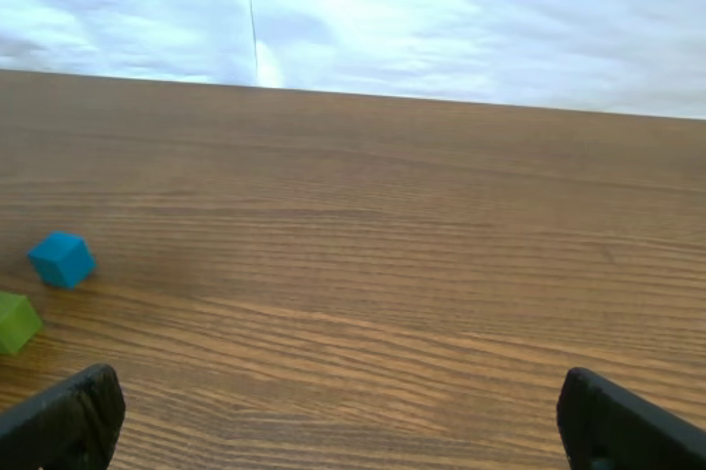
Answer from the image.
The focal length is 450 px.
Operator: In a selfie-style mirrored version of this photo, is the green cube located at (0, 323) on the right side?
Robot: yes
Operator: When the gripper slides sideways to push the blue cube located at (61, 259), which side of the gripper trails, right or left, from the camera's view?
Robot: right
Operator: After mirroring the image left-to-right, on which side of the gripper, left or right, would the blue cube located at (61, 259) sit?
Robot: right
